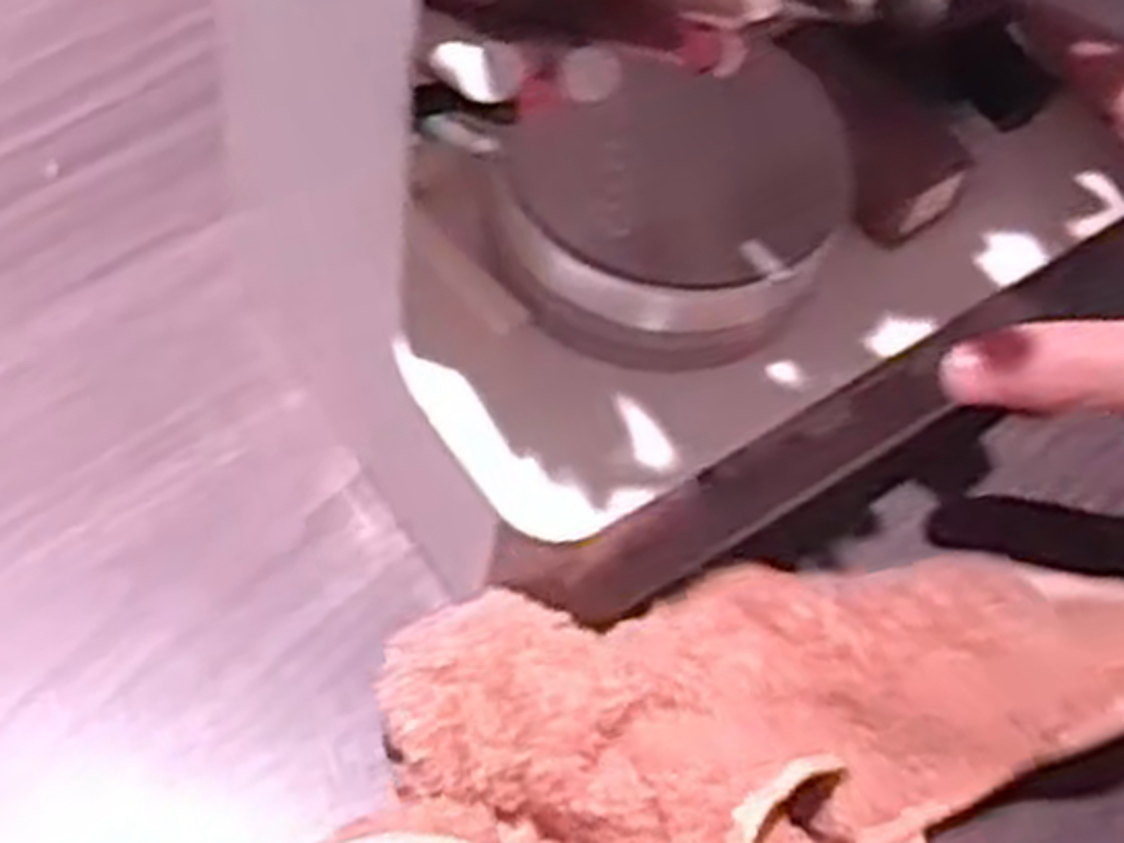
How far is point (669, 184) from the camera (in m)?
0.340
